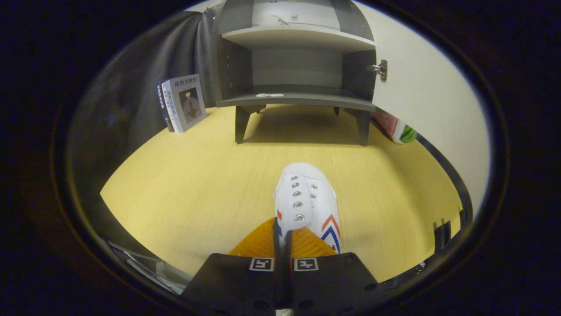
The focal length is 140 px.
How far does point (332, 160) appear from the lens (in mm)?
303

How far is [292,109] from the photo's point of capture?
1.703 feet

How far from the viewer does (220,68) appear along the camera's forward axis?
0.701 feet

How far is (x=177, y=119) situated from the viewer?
39.1 cm

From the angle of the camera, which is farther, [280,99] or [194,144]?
[194,144]

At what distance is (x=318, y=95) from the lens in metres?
0.270

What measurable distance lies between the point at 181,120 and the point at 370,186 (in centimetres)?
61.9

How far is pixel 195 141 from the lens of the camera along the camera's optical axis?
374 millimetres

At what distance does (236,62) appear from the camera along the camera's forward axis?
0.269 metres

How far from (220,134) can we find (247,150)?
0.138 metres

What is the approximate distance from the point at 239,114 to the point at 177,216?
0.926 feet

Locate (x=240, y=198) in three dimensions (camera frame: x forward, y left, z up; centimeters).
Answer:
(23.2, 7.5, -6.8)

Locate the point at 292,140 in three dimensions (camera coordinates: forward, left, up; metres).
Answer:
(0.365, -0.021, 0.069)

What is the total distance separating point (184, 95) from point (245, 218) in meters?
0.524

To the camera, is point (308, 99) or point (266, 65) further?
point (266, 65)

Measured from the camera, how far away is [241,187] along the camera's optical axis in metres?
0.252

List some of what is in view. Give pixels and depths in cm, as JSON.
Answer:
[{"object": "open shoe cabinet", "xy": [298, 66], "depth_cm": 40.1}]
